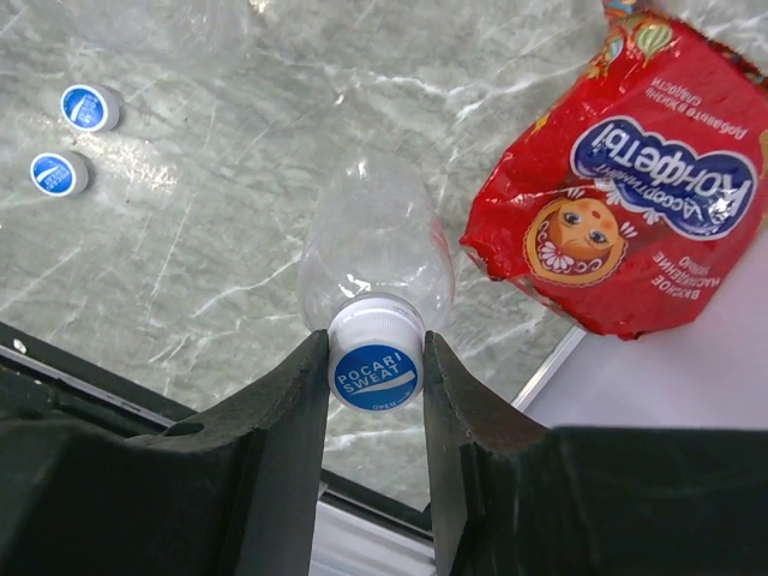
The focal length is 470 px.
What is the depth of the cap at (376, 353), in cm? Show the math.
Real span ≈ 3.5 cm
Opposite edges: (376, 297), (376, 411)
Apparent span = 411 - 297 = 114 px
Distance from the camera = focal length × real span / apparent span = 470 × 3.5 / 114 = 14.4 cm
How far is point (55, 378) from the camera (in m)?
0.384
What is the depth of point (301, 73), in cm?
32.0
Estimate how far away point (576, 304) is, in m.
0.336
